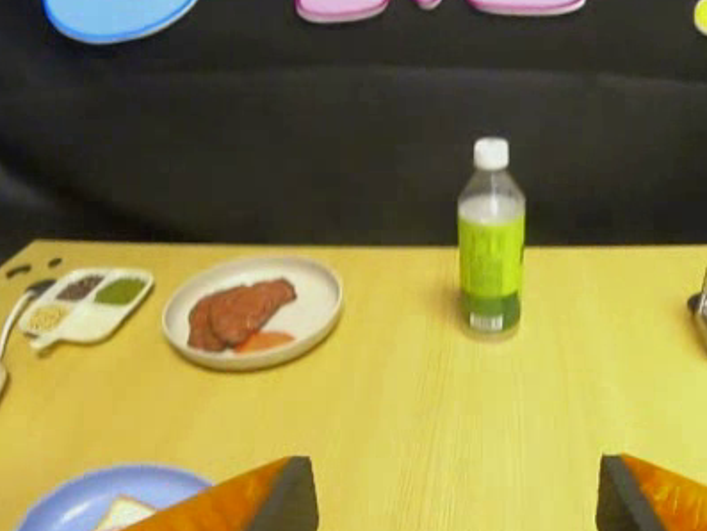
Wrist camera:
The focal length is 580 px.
<question>What's the distance from my viewpoint to the green-labelled bottle @ (490, 243) (centimeters)? Return JSON.</question>
<answer>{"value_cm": 48.2}</answer>
<question>Is the small divided sauce dish @ (88, 302) further away from the camera than the blue plate @ (81, 499)? Return JSON.</question>
<answer>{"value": true}</answer>
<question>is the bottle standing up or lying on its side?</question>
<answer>standing upright</answer>
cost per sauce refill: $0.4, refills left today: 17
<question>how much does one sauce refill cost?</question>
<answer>one sauce refill costs $0.4.</answer>
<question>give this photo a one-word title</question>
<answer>mealtime</answer>
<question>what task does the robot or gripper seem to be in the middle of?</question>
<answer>setting out or preparing food</answer>
